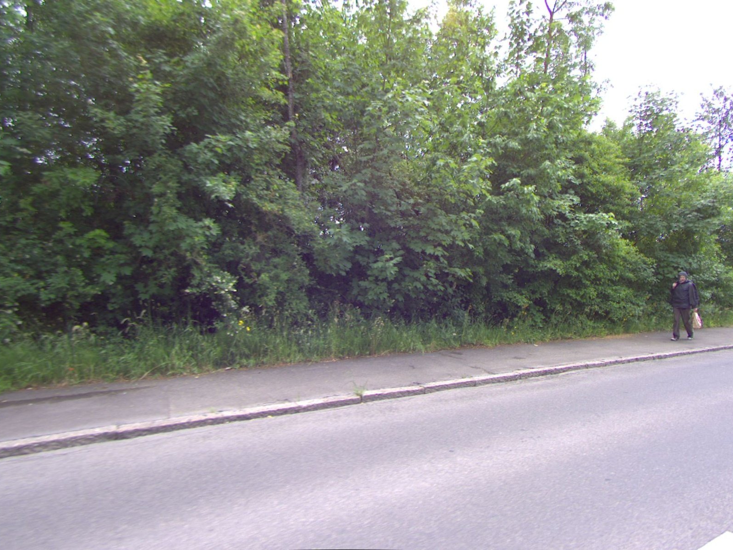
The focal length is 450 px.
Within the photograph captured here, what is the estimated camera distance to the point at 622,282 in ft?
43.5

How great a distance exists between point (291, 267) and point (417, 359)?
8.54ft

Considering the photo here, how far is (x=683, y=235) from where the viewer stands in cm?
1442

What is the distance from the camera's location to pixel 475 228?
927 cm

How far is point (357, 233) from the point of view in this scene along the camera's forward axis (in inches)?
327

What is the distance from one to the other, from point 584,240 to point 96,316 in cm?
1026

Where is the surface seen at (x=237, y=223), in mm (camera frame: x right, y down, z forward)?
(-2130, -812, 7390)

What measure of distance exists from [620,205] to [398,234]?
686 cm

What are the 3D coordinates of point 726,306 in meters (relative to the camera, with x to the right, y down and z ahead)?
(12.26, 1.05, 15.89)

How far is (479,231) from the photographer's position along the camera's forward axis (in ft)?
30.5

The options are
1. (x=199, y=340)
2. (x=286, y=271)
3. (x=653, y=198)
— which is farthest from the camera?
(x=653, y=198)

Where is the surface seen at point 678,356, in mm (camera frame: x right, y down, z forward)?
(6281, 1591, 9349)

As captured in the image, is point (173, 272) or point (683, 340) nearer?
point (173, 272)

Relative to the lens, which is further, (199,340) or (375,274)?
(375,274)

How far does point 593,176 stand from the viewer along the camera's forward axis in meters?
11.5

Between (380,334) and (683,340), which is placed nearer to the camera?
(380,334)

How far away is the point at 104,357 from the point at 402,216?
231 inches

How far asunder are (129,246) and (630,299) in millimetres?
12629

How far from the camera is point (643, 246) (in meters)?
13.8

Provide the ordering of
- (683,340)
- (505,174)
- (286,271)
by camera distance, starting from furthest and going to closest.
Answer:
1. (683,340)
2. (505,174)
3. (286,271)

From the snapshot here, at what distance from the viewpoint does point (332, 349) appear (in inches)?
300

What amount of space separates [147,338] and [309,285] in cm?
333

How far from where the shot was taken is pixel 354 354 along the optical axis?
7635mm
